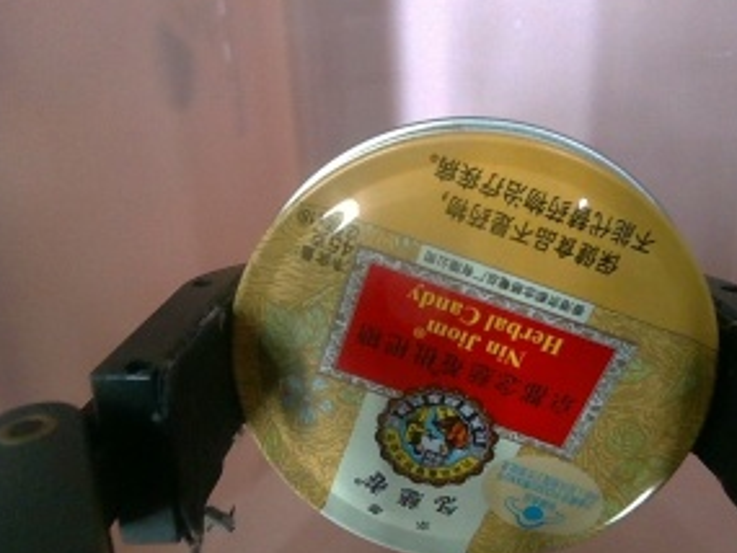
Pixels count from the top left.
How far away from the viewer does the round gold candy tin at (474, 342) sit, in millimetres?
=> 80 mm
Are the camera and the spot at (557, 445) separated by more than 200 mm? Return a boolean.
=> false
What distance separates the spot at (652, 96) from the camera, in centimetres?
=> 16.0 cm
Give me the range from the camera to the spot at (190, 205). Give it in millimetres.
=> 204 mm
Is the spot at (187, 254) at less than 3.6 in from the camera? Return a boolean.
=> false
